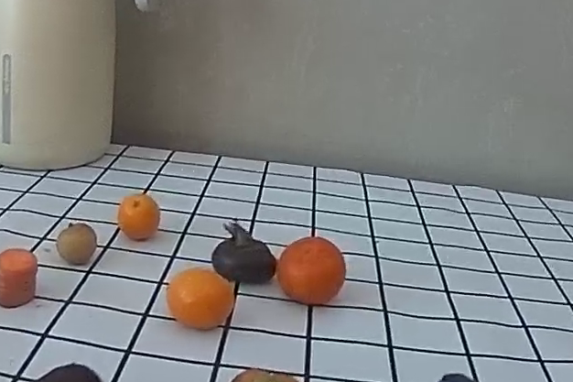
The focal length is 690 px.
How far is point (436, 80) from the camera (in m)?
0.659
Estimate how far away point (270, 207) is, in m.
0.573
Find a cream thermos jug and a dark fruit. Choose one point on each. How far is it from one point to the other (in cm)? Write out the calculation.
Cream thermos jug: pixel (44, 10), depth ≈ 55.7 cm
Dark fruit: pixel (242, 258), depth ≈ 43.5 cm
Gap in the image plane ≈ 26.3 cm
Depth gap = 55.7 − 43.5 = 12.2 cm
Distance = √(gap in the image plane² + depth gap²) = √(26.3² + 12.2²) = 29.0 cm
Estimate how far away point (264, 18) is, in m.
0.665
